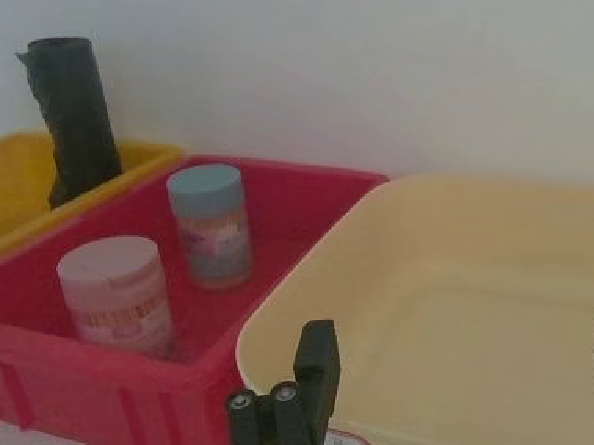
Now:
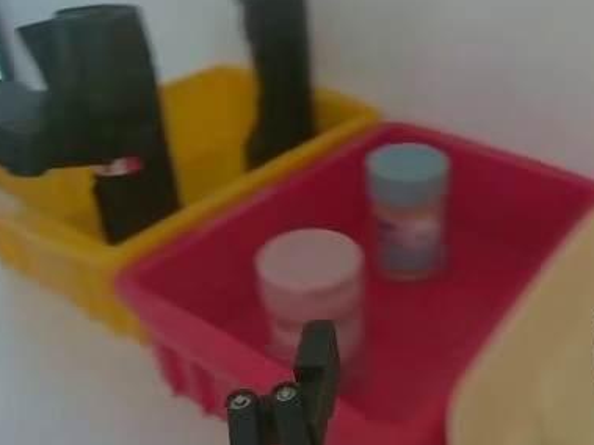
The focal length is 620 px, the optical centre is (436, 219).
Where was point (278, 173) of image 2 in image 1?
[80, 207]
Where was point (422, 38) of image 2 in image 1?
[207, 76]
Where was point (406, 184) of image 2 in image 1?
[202, 194]
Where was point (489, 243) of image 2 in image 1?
[297, 246]
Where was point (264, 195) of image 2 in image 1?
[66, 225]
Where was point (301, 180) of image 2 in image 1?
[104, 210]
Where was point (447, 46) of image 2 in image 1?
[230, 79]
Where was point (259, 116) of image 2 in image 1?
[59, 165]
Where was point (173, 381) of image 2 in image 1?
out of view
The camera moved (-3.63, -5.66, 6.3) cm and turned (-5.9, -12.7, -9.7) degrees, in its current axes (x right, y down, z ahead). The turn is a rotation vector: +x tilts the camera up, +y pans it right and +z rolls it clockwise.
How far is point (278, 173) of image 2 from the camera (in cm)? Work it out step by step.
Match in image 1: (80, 207)
Lens distortion: small
With the camera's turn undone = (80, 207) rotated by (5.9, 12.7, 9.7) degrees = (253, 103)
Disparity in y = 103 - 173 = -70 px
Pixels from centre = 103 - 219 = -116 px
Depth = (focal length · move down - pixels from centre · move ahead) / disparity = (620 · (-5.66) - (-116) · 6.3) / (-70) = (-3509.2 - (-730.8)) / (-70) = -2778.4 / (-70) = 39.7 cm
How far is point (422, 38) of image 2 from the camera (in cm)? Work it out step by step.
Match in image 1: (207, 76)
Lens distortion: small
With the camera's turn undone = (207, 76) rotated by (5.9, 12.7, 9.7) degrees = (380, -9)
Disparity in y = -9 - 38 = -47 px
Pixels from centre = -9 - 219 = -228 px
Depth = (focal length · move down - pixels from centre · move ahead) / disparity = (620 · (-5.66) - (-228) · 6.3) / (-47) = (-3509.2 - (-1436.4)) / (-47) = -2072.8 / (-47) = 44.1 cm
